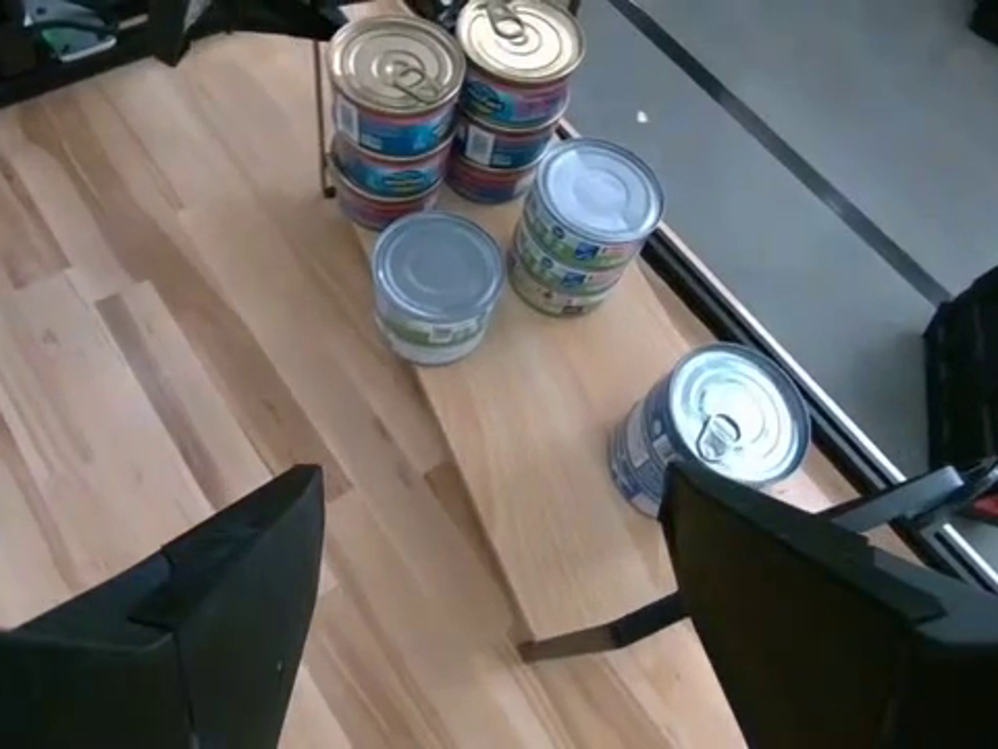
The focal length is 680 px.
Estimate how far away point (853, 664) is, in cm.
6.4
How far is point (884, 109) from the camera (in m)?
2.002
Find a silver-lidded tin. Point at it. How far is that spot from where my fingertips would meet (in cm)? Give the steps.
Where the fingertips would meet: pixel (504, 492), depth ≈ 10.9 cm
Silver-lidded tin: pixel (396, 59), depth ≈ 42.6 cm
Forward = object depth - fingertip depth = 42.6 - 10.9 = 31.7 cm
Right of the fingertips ≈ -3.7 cm
Down from the fingertips ≈ -21.9 cm
Distance = √(forward² + right² + down²) = √(31.7² + (-3.7)² + (-21.9)²) = 38.7 cm
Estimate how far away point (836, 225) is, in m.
1.781
